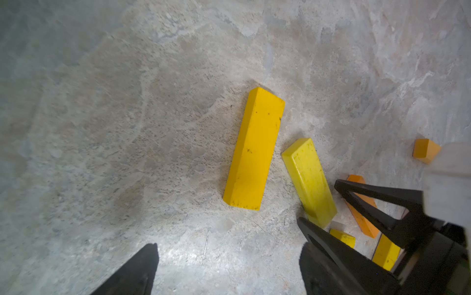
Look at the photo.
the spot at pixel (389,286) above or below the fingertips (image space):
Below
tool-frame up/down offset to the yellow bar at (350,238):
Down by 3 inches
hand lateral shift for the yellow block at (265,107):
Right by 1 inch
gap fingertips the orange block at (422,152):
14 inches
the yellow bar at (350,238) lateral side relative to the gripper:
Right
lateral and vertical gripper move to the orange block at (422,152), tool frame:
Right by 12 inches, then down by 1 inch
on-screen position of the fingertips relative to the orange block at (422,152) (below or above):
Below
